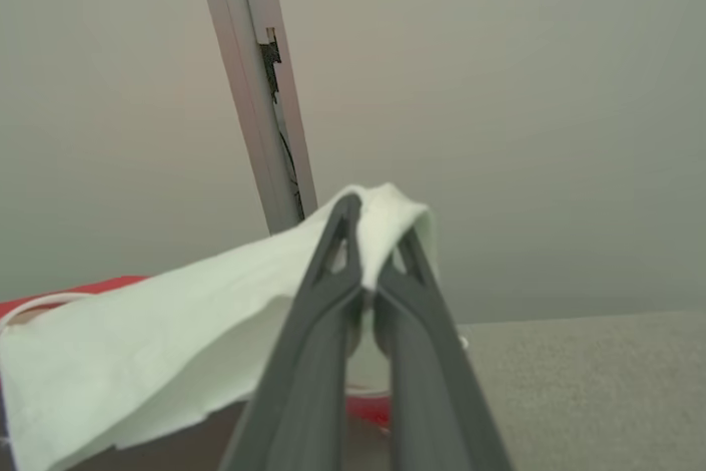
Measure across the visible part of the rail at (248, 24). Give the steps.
True size ≈ 6.7 cm
Opposite edges: (217, 31), (282, 17)
Apparent size = √((282 - 217)² + (31 - 17)²) = 66 px
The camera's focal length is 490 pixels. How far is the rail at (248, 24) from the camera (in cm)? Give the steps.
Distance = focal length · true size / apparent size = 490 · 6.7 / 66 = 49.7 cm
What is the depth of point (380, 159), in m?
0.520
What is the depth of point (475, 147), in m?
0.507
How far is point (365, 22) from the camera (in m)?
0.459
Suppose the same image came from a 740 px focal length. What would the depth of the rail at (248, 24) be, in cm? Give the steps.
Distance = focal length · true size / apparent size = 740 · 6.7 / 66 = 75.1 cm
